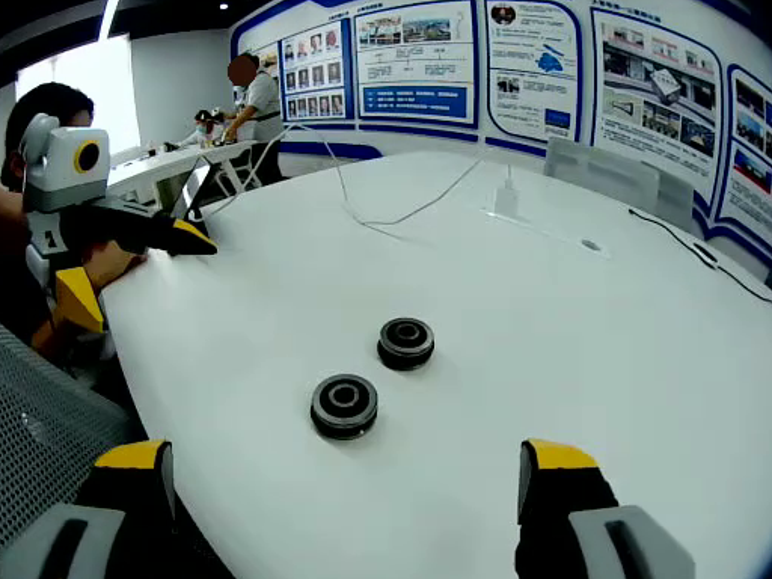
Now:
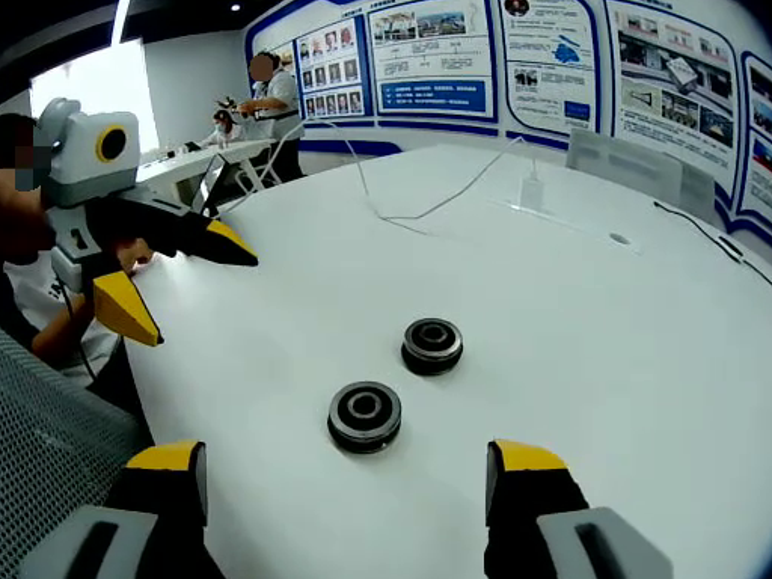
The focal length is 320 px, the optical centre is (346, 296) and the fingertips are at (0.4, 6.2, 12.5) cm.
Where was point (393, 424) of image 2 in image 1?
[370, 413]
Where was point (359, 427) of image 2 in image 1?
[339, 415]
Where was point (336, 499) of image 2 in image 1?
[319, 481]
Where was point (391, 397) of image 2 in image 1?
[368, 388]
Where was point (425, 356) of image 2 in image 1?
[399, 352]
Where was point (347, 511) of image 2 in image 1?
[329, 492]
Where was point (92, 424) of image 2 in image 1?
[88, 416]
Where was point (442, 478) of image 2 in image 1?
[418, 463]
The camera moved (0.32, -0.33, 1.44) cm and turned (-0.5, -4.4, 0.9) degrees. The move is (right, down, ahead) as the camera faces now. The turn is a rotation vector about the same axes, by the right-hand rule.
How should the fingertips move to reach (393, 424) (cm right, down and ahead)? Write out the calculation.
Match in image 1: (370, 413)
Lens distortion: too large to triangulate
Depth by eye: about 16.3 cm
Right of the camera: about 2.5 cm
Down from the camera: about 7.0 cm
Offset = (right, down, depth) - fingertips = (2.5, 7.0, 16.3) - (0.4, 6.2, 12.5) = (2.1, 0.8, 3.8) cm
Between the fingers? no
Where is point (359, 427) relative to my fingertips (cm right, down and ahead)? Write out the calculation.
Match in image 1: (339, 415)
Lens distortion: too large to triangulate
Depth by eye: about 16.2 cm
Right of the camera: about 0.7 cm
Down from the camera: about 7.0 cm
Offset = (right, down, depth) - fingertips = (0.7, 7.0, 16.2) - (0.4, 6.2, 12.5) = (0.3, 0.8, 3.7) cm
Between the fingers? no
